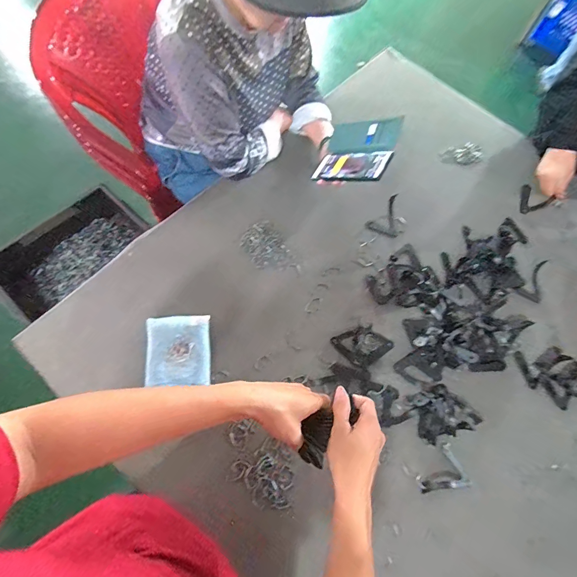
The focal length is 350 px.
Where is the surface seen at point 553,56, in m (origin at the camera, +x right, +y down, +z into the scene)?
(1.594, -1.392, 2.099)

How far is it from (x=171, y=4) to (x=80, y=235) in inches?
23.28

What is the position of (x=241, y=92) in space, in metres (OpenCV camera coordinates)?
(-0.102, -0.427, 0.761)

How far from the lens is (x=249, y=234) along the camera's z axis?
0.79m

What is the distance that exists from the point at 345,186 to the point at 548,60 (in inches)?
87.79

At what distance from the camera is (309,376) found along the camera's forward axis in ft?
2.25

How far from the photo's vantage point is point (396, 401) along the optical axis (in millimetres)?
675

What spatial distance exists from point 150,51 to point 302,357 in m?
0.73

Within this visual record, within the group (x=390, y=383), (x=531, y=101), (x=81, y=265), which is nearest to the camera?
(x=390, y=383)

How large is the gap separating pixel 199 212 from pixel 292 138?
32.0 cm

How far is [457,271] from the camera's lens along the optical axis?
2.541 ft

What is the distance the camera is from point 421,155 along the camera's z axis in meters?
0.92

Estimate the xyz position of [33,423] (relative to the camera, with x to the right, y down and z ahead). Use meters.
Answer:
(-0.209, 0.111, 0.287)

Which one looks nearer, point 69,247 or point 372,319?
point 372,319

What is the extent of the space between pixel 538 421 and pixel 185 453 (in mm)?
677

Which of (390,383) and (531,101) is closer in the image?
(390,383)

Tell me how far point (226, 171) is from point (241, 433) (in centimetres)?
56.2

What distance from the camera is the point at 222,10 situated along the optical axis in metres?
0.65

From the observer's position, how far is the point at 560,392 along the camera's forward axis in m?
0.69

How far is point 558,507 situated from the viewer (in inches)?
24.89

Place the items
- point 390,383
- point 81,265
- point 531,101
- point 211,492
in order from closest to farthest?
point 211,492
point 390,383
point 81,265
point 531,101

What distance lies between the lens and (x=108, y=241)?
905 mm
